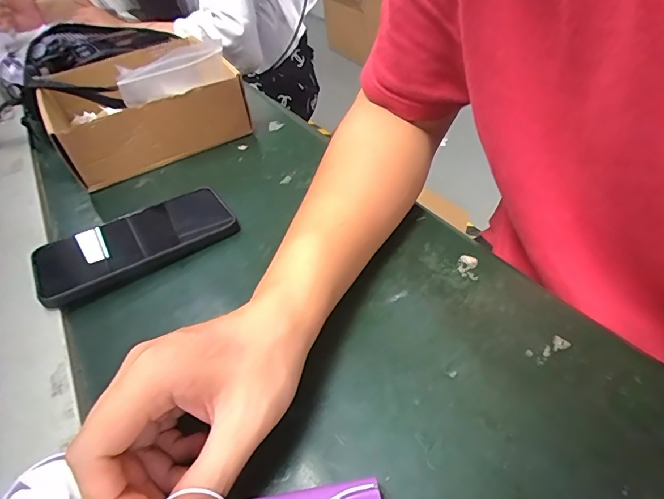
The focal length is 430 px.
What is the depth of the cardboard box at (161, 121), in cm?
52.7
